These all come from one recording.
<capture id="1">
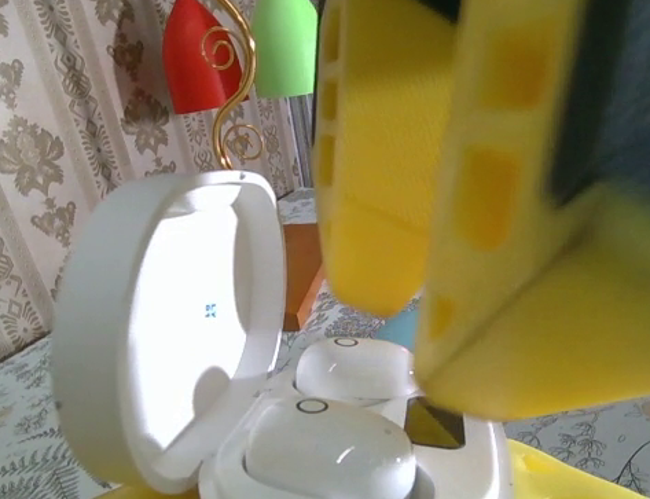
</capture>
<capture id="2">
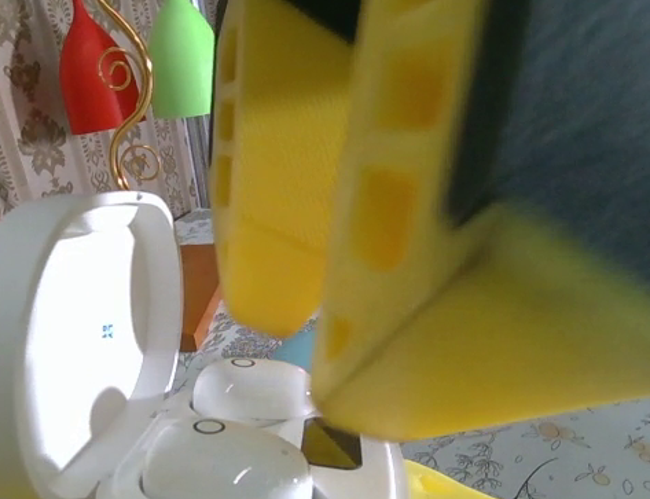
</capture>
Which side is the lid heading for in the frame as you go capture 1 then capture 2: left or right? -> Left
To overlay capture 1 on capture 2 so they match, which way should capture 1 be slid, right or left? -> Left
